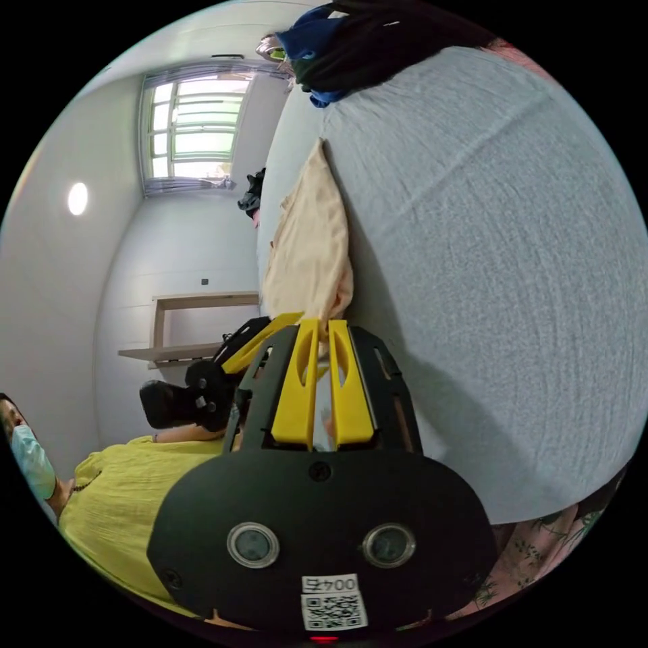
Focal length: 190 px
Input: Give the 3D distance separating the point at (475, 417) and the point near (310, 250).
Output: 34.6 cm
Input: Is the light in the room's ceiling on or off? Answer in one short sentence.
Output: The ceiling light is on.
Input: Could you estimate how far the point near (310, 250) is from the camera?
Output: 33.6 cm
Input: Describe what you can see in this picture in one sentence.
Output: A black gripper with yellow fingers is at a cream-coloured piece of fabric on a bed with a light blue-grey cover, while a person in a face mask and a yellow-green top is beside it and a bright window is in the background.
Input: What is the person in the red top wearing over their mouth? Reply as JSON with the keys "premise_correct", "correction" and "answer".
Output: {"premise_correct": false, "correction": "The person's top is yellow-green, not red.", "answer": "a light blue face mask"}
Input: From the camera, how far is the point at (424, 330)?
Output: 16.1 cm
